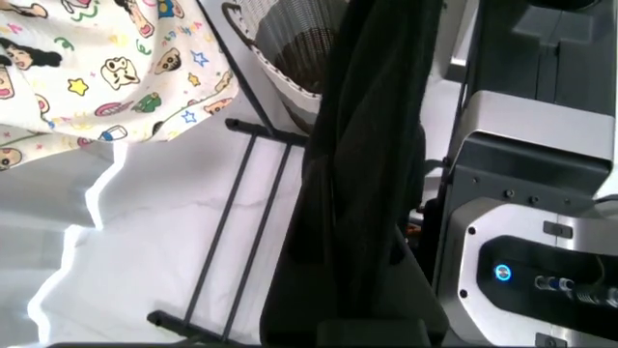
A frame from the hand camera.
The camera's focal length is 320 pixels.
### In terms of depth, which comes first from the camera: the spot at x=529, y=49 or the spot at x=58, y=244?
The spot at x=529, y=49.

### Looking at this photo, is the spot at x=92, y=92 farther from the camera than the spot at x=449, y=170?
Yes.

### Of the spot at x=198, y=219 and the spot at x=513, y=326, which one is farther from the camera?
The spot at x=198, y=219.

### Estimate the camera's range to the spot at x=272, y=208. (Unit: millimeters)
1072 mm.

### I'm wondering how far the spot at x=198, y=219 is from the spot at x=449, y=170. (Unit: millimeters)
931 mm.

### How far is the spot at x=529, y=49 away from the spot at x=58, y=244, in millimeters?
1417 mm.

